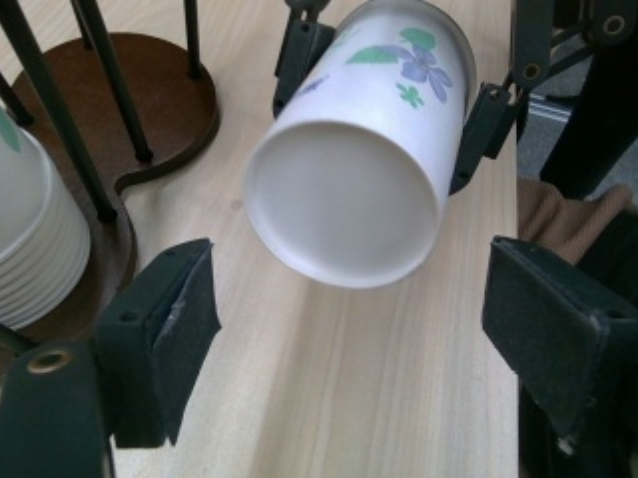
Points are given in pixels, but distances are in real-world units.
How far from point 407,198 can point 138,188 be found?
15.9 cm

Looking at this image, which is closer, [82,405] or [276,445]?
[82,405]

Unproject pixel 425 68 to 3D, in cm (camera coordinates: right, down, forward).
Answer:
(3.0, -4.9, 12.4)

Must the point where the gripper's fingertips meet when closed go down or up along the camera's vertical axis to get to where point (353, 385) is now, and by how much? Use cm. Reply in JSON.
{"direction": "down", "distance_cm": 5.5}

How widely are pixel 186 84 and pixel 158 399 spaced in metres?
0.21

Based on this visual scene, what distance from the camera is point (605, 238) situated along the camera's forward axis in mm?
308

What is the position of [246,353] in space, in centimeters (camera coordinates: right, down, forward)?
(-3.2, 4.9, 18.6)

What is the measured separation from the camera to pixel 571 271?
0.267 ft

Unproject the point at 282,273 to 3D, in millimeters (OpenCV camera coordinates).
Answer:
(-18, 17, 207)

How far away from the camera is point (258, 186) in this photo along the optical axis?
117mm

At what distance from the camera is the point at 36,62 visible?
0.12 metres

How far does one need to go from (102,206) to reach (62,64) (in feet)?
0.36

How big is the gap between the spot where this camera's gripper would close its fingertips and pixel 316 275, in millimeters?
17

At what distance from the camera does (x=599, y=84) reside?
0.38 metres

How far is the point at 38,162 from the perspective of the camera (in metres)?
0.15

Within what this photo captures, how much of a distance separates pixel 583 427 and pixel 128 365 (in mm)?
72

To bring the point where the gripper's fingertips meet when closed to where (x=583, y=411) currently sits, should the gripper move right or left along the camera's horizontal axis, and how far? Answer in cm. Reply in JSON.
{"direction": "right", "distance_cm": 3.4}

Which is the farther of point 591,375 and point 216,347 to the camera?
point 216,347

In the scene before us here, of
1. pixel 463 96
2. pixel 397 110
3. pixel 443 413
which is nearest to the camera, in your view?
pixel 397 110

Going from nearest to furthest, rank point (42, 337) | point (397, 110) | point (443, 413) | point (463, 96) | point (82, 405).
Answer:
point (82, 405) < point (397, 110) < point (463, 96) < point (42, 337) < point (443, 413)

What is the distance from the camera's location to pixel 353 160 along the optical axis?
10.6cm

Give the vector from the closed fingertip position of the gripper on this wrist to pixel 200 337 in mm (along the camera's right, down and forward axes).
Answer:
(-32, 13, -23)

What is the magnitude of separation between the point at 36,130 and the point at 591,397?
248 mm

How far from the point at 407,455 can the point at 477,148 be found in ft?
0.40

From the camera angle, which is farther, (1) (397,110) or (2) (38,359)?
(1) (397,110)

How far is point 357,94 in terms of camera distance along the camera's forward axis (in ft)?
0.35

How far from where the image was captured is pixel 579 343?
69 millimetres
